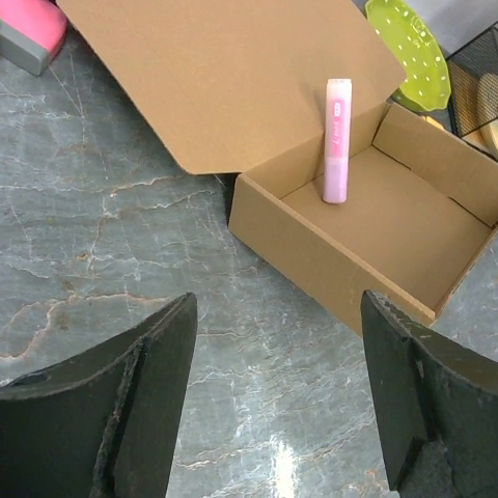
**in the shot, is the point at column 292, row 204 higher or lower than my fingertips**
higher

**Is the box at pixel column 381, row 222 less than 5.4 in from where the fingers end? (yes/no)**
no

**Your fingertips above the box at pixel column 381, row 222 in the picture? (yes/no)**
no

